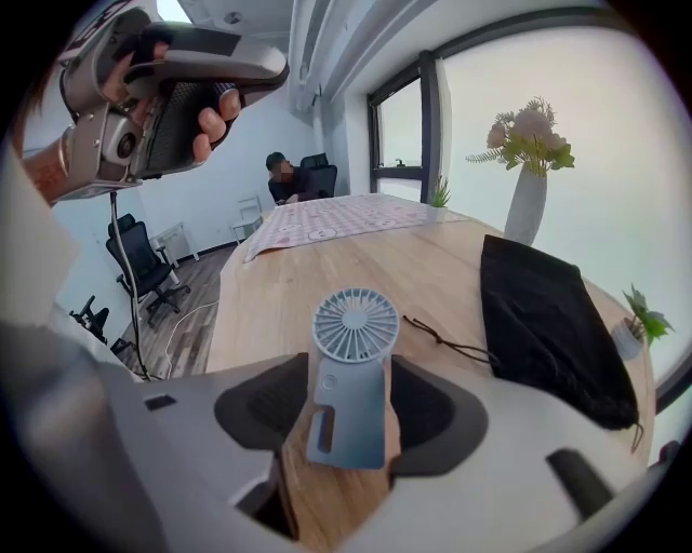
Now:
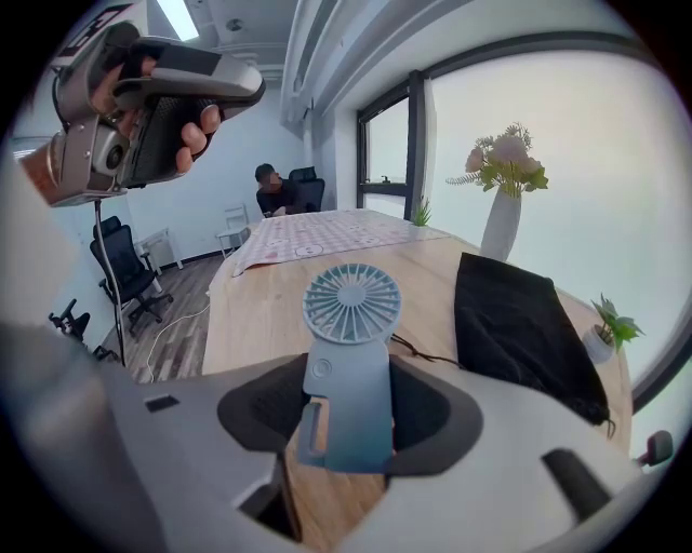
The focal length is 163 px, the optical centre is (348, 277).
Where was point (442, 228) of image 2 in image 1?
[462, 212]
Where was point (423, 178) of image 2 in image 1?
[439, 161]
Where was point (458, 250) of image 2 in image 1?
[481, 232]
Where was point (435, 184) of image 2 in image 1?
[452, 166]
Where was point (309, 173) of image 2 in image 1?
[321, 160]
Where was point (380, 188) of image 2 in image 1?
[394, 172]
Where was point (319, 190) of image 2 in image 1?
[331, 177]
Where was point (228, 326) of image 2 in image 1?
[237, 312]
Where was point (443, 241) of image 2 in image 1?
[464, 224]
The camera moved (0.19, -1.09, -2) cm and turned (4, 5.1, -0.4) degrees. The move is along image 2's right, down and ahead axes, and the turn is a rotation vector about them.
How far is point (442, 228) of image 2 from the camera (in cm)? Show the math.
In image 1: (462, 212)
Lens distortion: too large to triangulate
Depth by eye ~ 100.8 cm
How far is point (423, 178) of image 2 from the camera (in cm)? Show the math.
In image 1: (439, 161)
Lens distortion: too large to triangulate
Depth by eye ~ 101.5 cm
